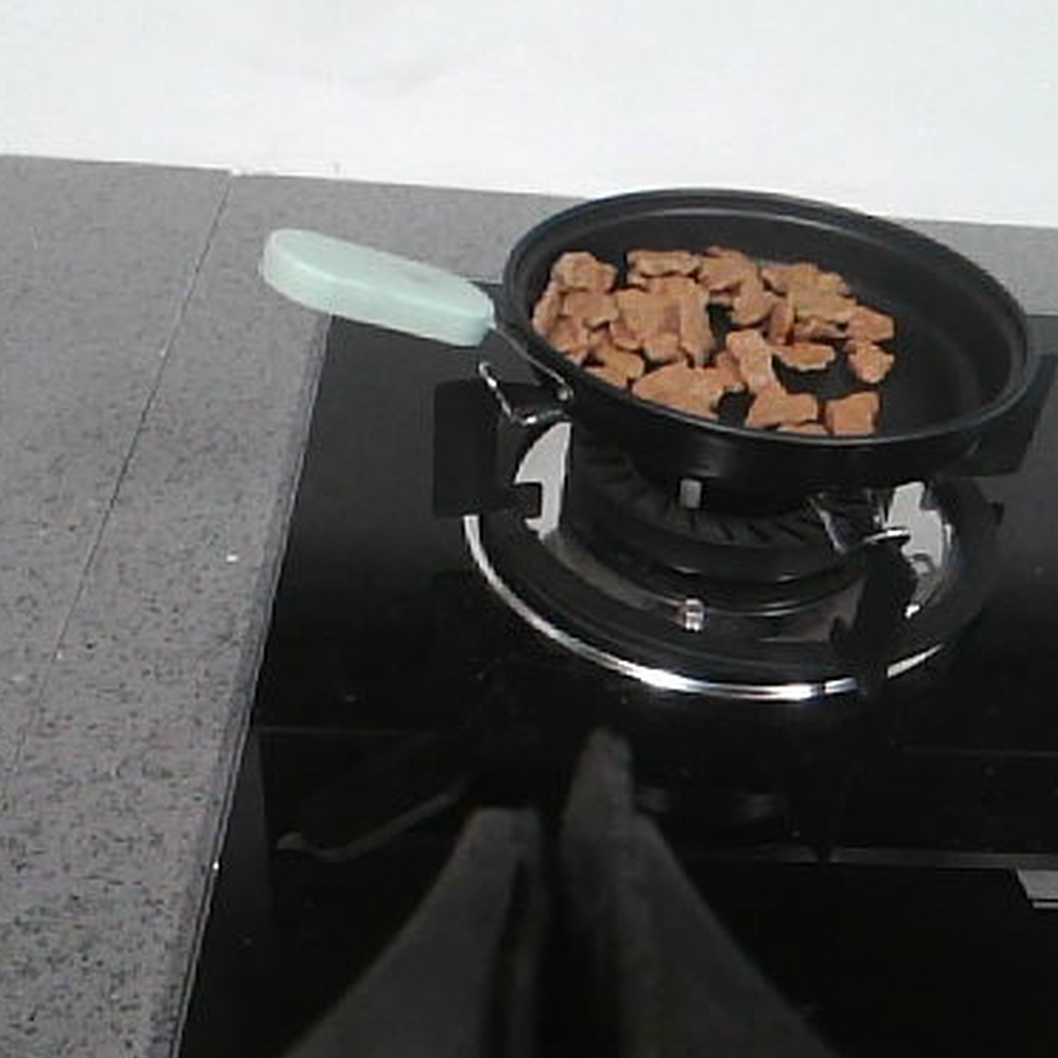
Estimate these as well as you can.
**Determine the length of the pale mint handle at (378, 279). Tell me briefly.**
Roughly 0.063 m.

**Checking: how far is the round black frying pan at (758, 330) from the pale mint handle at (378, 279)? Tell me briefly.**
0.146 m

